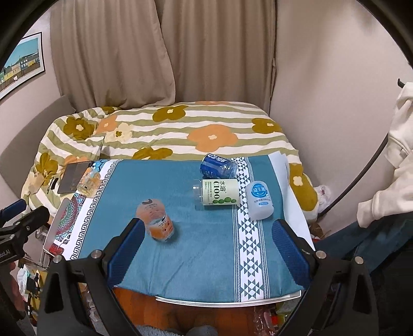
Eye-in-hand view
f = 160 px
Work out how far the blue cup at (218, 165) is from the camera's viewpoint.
Roughly 40.7cm.
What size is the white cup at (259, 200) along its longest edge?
9.2cm or so.
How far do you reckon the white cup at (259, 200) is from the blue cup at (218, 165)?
Roughly 14.0cm.
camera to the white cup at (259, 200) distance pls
Around 33.0cm.
